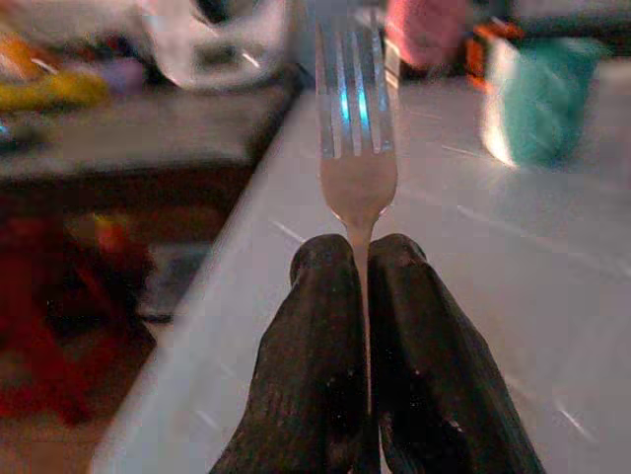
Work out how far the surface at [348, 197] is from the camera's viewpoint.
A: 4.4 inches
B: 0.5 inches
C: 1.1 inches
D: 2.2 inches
A: 4.4 inches
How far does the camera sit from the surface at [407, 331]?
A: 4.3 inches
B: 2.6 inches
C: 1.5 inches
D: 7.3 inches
B: 2.6 inches
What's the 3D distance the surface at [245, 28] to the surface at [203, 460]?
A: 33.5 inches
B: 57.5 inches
A: 33.5 inches
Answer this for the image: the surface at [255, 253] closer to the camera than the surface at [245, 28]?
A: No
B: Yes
B: Yes
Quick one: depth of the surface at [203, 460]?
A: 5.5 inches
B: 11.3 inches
A: 5.5 inches
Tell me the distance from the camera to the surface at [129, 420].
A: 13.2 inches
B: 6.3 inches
B: 6.3 inches
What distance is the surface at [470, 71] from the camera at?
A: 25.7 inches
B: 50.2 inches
A: 25.7 inches
